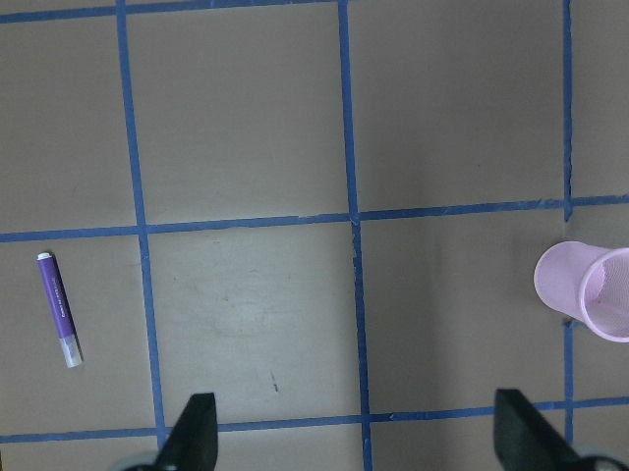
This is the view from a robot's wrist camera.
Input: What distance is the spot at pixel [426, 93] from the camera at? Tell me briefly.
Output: The depth is 50.2 cm.
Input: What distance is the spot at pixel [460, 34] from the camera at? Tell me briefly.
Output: The depth is 49.6 cm.
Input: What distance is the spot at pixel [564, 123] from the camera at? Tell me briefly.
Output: The depth is 50.6 cm.
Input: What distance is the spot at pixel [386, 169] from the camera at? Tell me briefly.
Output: The depth is 50.9 cm.
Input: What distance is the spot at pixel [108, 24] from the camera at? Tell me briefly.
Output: The depth is 49.2 cm.
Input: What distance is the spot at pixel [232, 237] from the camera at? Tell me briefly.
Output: The depth is 51.6 cm.
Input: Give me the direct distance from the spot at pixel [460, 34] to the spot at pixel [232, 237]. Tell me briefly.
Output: 33.6 cm
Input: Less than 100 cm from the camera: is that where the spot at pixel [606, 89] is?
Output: Yes.
